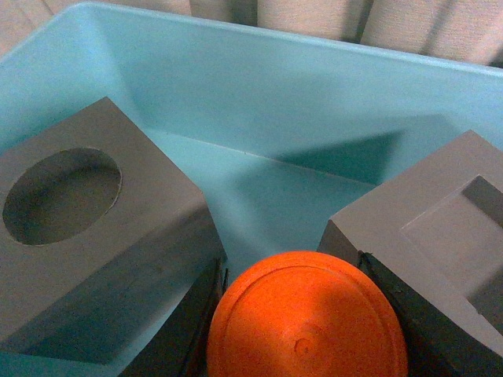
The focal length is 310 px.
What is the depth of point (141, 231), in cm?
13.4
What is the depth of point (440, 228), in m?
0.13
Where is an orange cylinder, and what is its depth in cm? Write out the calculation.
Pixel: (308, 318)
Opposite edges: (214, 314), (395, 314)
Size in pixels = 395 − 214 = 181 px
Actual size ≈ 4.4 cm
Depth = focal length × actual size ÷ size in pixels = 310 × 4.4 ÷ 181 = 7.5 cm
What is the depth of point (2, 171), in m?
0.16
